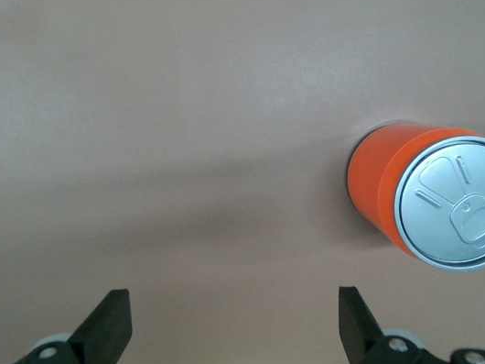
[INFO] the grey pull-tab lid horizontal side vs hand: right
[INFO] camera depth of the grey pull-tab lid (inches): 16.5
